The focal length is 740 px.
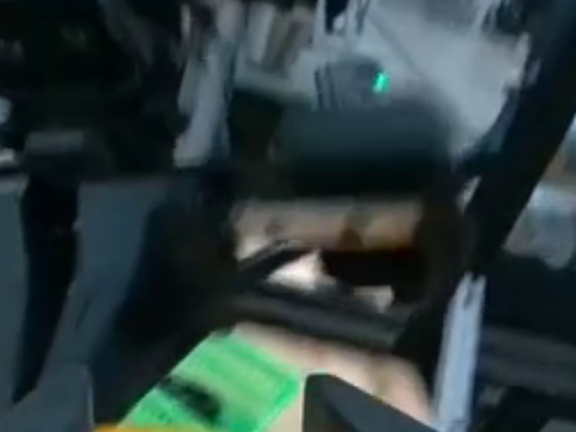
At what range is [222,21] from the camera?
23.4 cm

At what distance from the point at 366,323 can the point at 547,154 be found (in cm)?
22.7

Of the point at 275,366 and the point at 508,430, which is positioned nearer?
the point at 275,366

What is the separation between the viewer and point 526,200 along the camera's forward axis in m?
0.649

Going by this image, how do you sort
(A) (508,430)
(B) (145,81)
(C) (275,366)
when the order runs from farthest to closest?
(A) (508,430) > (C) (275,366) > (B) (145,81)

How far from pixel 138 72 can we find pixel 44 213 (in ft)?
0.148

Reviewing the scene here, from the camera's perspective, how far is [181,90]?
8.01 inches

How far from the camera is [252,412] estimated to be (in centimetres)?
58.5

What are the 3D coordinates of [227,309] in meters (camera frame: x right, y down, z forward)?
(-0.017, 0.026, 0.203)

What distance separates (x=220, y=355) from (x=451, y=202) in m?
0.442

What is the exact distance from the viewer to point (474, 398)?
2.358 ft

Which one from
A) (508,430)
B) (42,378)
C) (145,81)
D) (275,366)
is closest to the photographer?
(42,378)

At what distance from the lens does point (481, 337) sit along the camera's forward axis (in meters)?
0.744

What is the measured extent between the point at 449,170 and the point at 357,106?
0.027 m

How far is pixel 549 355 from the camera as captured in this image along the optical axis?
29.91 inches

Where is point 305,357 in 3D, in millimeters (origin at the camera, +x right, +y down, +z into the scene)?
(14, 133, 703)

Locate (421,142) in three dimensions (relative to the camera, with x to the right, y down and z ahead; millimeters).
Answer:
(28, -16, 175)

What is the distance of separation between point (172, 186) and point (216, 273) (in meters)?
0.026

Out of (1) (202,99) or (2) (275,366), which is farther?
(2) (275,366)

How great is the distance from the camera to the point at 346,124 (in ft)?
0.592

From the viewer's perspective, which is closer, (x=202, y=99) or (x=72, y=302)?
(x=72, y=302)

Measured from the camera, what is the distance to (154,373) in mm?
190

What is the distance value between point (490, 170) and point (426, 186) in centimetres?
48.2
